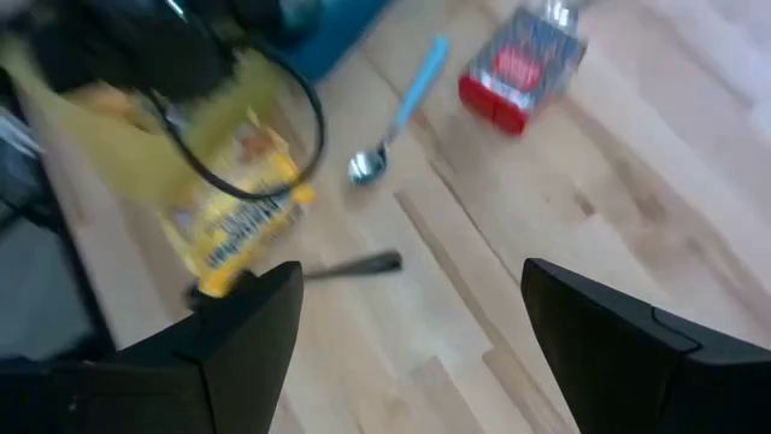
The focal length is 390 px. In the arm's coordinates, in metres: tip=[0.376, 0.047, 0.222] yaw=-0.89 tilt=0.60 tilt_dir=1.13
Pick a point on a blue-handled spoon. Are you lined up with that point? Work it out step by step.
Blue-handled spoon: at (368, 166)
Spot straight below the gripper: (474, 282)
Offset right in the image ~ -0.088 m
Offset up in the image ~ 0.101 m
Image right, in the arm's axes = (cos(yaw), sin(yaw)) = (cos(-0.89), sin(-0.89)) = (0.629, -0.777)
Image up, in the arm's axes = (-sin(yaw), cos(yaw)) = (0.777, 0.629)
Move = offset right * image right + offset up * image up = -0.088 * (0.629, -0.777) + 0.101 * (0.777, 0.629) = (0.023, 0.132) m
Target = tip + move = (0.376, 0.047) + (0.023, 0.132) = (0.399, 0.179) m
Distance to move = sqrt(0.023**2 + 0.132**2) = 0.134 m
Lined up (within 0.02 m)? 0.134 >= 0.02, so no
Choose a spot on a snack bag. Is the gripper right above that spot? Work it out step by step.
Snack bag: at (221, 228)
Spot straight below the gripper: (474, 282)
Offset right in the image ~ -0.207 m
Offset up in the image ~ 0.044 m
Image right, in the arm's axes = (cos(yaw), sin(yaw)) = (cos(-0.89), sin(-0.89)) = (0.629, -0.777)
Image up, in the arm's axes = (-sin(yaw), cos(yaw)) = (0.777, 0.629)
Move = offset right * image right + offset up * image up = -0.207 * (0.629, -0.777) + 0.044 * (0.777, 0.629) = (-0.096, 0.189) m
Target = tip + move = (0.376, 0.047) + (-0.096, 0.189) = (0.280, 0.236) m
Distance to move = sqrt((-0.096)**2 + 0.189**2) = 0.212 m
Lined up (within 0.02 m)? 0.212 >= 0.02, so no
